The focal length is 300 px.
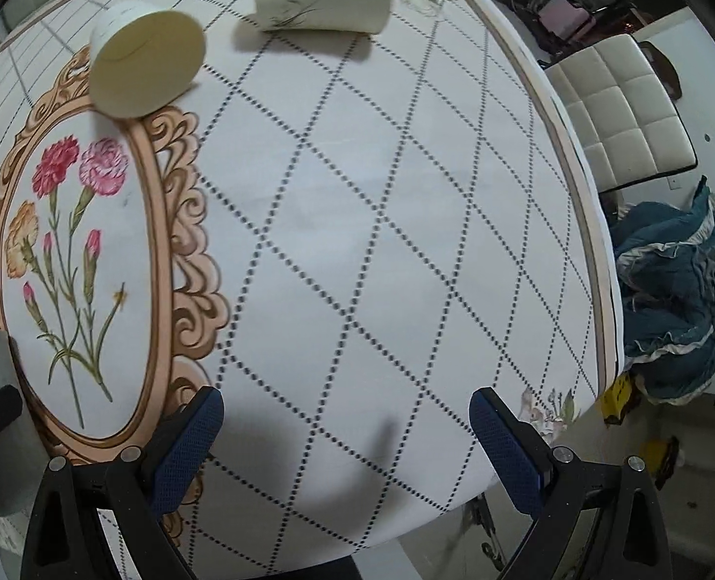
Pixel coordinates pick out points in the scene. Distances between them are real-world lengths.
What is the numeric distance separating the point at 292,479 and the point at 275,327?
0.306 ft

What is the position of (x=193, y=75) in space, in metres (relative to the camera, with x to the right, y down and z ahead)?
(-0.102, -0.139, 0.136)

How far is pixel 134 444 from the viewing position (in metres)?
0.126

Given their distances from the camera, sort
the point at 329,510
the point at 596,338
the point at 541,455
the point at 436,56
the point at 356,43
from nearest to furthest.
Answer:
the point at 541,455 < the point at 329,510 < the point at 356,43 < the point at 436,56 < the point at 596,338

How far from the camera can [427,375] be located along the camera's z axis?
17.8cm

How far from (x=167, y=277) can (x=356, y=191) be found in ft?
0.387

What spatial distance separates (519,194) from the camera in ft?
0.687

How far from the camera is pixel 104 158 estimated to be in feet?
0.421

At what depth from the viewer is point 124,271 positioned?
13.2 centimetres

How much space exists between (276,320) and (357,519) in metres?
0.146

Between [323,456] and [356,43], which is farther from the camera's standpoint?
[356,43]

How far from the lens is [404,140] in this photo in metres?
0.183

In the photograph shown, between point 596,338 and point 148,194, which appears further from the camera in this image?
point 596,338

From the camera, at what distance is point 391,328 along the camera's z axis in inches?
6.81

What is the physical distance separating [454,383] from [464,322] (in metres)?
0.040

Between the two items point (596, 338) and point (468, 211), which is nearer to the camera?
point (468, 211)

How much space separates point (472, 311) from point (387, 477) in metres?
0.123

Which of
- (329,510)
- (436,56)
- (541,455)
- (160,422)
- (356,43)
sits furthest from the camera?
(436,56)

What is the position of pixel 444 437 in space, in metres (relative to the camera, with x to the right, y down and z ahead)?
(0.059, 0.099, 0.180)

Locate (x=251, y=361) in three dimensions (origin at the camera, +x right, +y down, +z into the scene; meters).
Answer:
(-0.056, 0.038, 0.151)

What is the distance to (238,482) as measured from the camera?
143mm

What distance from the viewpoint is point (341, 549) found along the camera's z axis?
156 mm

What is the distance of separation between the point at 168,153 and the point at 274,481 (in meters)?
0.207
